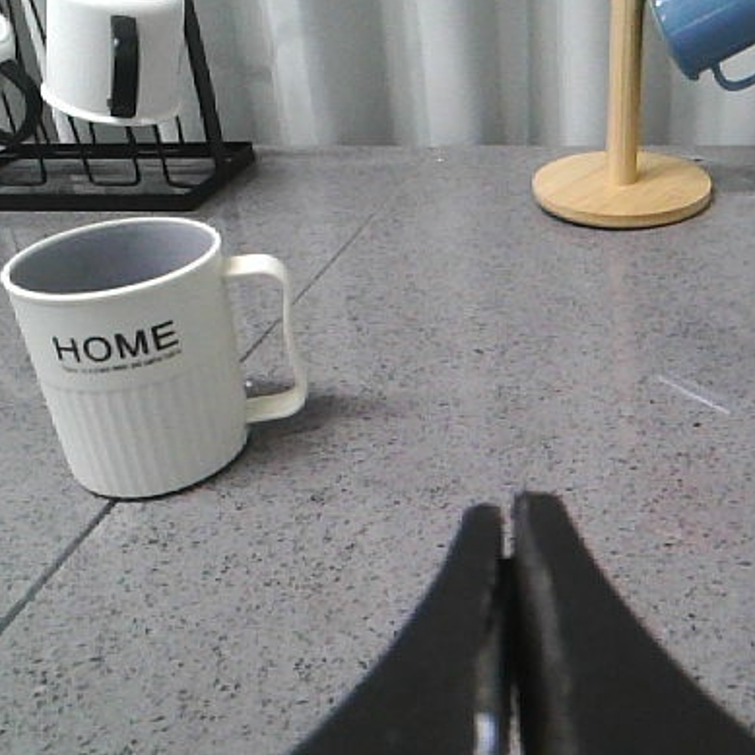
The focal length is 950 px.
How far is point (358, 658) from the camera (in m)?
0.313
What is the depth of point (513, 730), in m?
0.086
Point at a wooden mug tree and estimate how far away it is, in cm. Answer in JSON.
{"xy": [623, 185], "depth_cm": 67.1}
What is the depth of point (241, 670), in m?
0.313
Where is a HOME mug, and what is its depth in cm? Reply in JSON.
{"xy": [119, 301], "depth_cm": 35.2}
